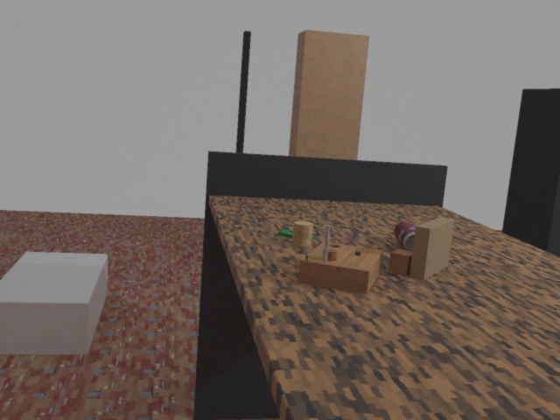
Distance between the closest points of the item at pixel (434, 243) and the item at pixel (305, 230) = 26.6 cm
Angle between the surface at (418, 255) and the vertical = 0 degrees
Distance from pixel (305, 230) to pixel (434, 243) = 30.3 cm
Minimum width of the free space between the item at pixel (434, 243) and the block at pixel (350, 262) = 5.9 cm
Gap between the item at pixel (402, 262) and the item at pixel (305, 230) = 22.0 cm
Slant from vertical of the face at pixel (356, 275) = 0 degrees
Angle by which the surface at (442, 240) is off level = 90 degrees
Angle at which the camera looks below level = 10 degrees
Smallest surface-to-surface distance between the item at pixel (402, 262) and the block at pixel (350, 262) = 1.5 cm
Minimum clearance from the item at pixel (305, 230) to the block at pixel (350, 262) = 11.8 cm
